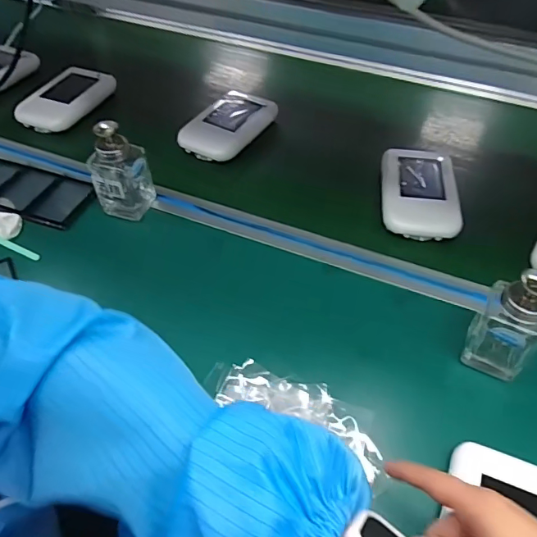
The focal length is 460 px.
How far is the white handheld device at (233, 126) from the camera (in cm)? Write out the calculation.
Endpoints: (196, 158), (269, 100)
Real size ≈ 14.2 cm
Size in pixels = √((269 - 196)² + (158 - 100)²) = 93 px
Distance = focal length · real size / size in pixels = 460 · 14.2 / 93 = 70.2 cm
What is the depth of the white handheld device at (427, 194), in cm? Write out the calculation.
Endpoints: (422, 150), (422, 241)
Real size ≈ 12.0 cm
Size in pixels = 241 - 150 = 91 px
Distance = focal length · real size / size in pixels = 460 · 12.0 / 91 = 60.7 cm
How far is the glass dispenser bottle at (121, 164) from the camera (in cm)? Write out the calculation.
Endpoints: (105, 120), (133, 221)
Real size ≈ 12.9 cm
Size in pixels = √((133 - 105)² + (221 - 120)²) = 105 px
Distance = focal length · real size / size in pixels = 460 · 12.9 / 105 = 56.5 cm
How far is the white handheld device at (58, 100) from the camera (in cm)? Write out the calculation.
Endpoints: (27, 128), (105, 73)
Real size ≈ 15.5 cm
Size in pixels = √((105 - 27)² + (128 - 73)²) = 95 px
Distance = focal length · real size / size in pixels = 460 · 15.5 / 95 = 75.1 cm
